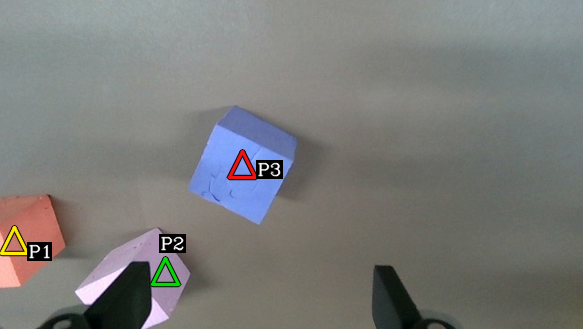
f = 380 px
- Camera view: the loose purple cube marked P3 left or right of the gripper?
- Left
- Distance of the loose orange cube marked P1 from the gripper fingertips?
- 11 in
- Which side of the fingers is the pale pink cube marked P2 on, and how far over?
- Left 4 in
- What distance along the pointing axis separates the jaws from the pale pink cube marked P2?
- 7 in
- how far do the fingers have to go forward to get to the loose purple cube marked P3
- 5 in
